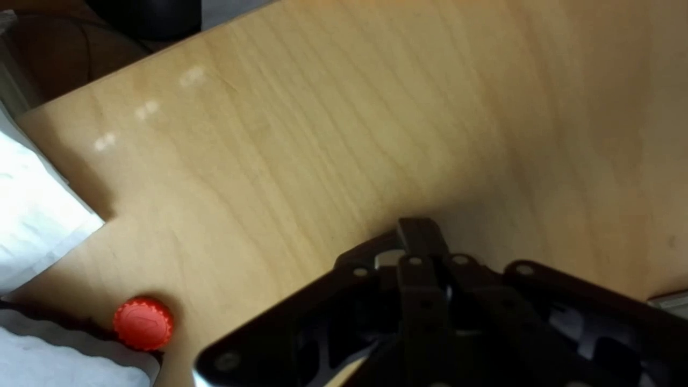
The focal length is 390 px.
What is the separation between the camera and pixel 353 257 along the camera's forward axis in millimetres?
182

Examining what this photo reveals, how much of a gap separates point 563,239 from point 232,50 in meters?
0.182

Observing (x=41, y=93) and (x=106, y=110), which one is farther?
(x=41, y=93)

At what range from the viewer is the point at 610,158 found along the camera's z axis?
0.602ft

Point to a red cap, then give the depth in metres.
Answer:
(143, 323), 0.216 metres

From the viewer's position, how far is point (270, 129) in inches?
7.30

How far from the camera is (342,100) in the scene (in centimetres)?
18.0

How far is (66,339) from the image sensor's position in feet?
0.682

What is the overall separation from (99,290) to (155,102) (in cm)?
11.1

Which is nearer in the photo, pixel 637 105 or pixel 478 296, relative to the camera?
pixel 478 296

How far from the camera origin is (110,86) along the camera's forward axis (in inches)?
7.15

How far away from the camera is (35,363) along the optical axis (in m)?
0.206

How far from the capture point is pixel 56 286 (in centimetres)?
21.7

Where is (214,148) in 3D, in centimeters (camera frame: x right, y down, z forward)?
(-6.3, -2.2, 18.9)

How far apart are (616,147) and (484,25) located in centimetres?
8.4

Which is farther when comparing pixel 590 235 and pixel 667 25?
pixel 590 235

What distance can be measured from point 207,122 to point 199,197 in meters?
0.038

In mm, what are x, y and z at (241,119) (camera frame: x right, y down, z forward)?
(-49, -35, 184)
